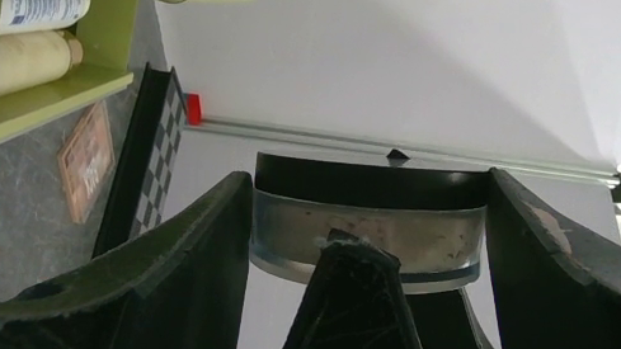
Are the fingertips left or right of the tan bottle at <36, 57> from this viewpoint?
right
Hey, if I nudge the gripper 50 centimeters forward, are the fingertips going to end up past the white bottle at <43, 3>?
yep
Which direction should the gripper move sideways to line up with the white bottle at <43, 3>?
left
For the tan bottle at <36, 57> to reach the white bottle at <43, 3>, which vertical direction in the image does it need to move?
up
